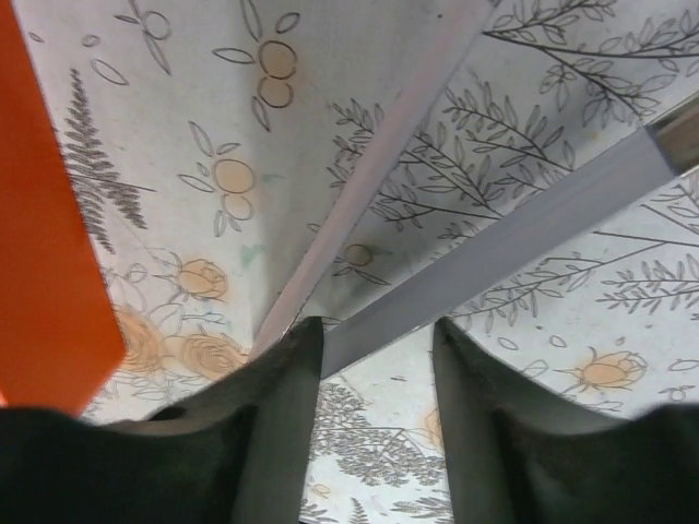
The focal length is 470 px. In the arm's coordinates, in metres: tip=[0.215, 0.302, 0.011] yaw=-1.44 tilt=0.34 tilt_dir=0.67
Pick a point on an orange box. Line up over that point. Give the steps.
Orange box: at (15, 346)
Spot straight below the gripper: (376, 325)
Error right in the picture ≈ -0.100 m
Error up in the picture ≈ 0.005 m, ignoring height (the point only appears below the landing spot because of the viewpoint)
Picture right, in the arm's axes = (cos(yaw), sin(yaw)) = (cos(-1.44), sin(-1.44)) = (0.130, -0.991)
Picture up, in the arm's axes = (-sin(yaw), cos(yaw)) = (0.991, 0.130)
Move = error right · picture right + error up · picture up = -0.100 · (0.130, -0.991) + 0.005 · (0.991, 0.130) = (-0.008, 0.100) m
New position = tip + move = (0.215, 0.302) + (-0.008, 0.100) = (0.207, 0.402) m
Distance to move = √((-0.008)² + 0.100²) = 0.100 m
Lined up before the move (within 0.02 m)? 0.100 ≥ 0.02, so no
